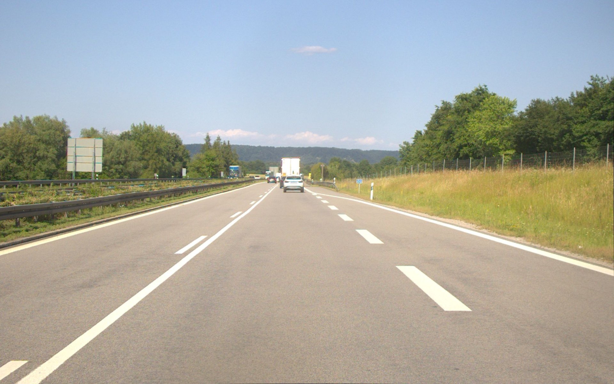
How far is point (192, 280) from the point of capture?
15505 mm

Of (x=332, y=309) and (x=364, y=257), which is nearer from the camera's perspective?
(x=332, y=309)

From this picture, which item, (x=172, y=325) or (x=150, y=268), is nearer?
(x=172, y=325)

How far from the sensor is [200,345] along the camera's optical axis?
970 cm

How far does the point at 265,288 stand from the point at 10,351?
5.53 metres

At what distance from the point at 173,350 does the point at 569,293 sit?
6.49 metres

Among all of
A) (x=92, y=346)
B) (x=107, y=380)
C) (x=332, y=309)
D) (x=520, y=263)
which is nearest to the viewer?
(x=107, y=380)

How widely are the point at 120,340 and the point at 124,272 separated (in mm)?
6908

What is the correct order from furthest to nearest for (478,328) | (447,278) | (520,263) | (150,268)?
(520,263) > (150,268) > (447,278) > (478,328)

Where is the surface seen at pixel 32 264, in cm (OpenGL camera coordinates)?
(-455, -126, -1829)

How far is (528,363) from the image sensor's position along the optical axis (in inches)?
349

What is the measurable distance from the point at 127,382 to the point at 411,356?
2456mm

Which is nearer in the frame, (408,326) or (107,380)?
(107,380)

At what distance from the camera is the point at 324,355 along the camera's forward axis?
9.29 m

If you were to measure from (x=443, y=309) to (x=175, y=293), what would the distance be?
138 inches

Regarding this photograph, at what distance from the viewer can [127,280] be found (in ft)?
51.0

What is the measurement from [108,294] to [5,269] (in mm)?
4441

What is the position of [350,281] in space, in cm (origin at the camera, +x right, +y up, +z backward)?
(65, -132, -1558)

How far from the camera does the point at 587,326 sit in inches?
438

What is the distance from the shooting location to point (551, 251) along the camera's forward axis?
22.1 m

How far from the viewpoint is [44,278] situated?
1580cm

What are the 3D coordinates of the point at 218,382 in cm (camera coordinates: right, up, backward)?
(-63, -141, -800)

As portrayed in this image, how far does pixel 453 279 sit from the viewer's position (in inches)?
627
